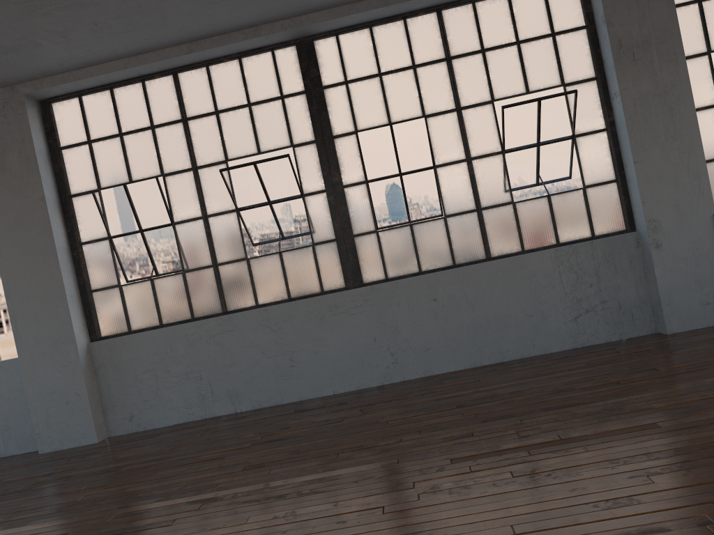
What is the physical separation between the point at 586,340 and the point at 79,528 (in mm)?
4114

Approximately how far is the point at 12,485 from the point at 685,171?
227 inches

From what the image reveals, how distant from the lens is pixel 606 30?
16.7 ft

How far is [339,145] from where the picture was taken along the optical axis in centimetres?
553

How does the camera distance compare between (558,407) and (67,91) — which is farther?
(67,91)

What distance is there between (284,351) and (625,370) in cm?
281

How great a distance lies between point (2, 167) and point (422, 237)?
3786mm

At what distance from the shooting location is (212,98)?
5598mm

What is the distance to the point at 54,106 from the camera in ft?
18.7

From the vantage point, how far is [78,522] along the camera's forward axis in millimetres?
3355

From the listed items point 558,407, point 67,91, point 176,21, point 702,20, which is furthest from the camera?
point 67,91

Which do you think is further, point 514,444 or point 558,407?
point 558,407

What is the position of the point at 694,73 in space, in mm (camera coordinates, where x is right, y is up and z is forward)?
(2879, 1805, 5278)

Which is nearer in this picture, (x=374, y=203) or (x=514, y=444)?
(x=514, y=444)

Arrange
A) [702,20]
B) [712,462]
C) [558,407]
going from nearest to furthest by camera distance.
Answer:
[712,462]
[558,407]
[702,20]

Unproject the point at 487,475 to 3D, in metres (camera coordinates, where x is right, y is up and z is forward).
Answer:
(0.59, -0.87, 2.80)

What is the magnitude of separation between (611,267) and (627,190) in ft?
2.22

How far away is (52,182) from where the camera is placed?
5.65 metres

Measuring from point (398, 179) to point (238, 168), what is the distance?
140cm

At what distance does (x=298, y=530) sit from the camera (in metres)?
2.61

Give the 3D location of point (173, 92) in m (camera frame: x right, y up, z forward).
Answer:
(-1.66, 1.75, 5.62)

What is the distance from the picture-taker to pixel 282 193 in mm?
5525

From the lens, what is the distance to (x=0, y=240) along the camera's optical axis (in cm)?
552
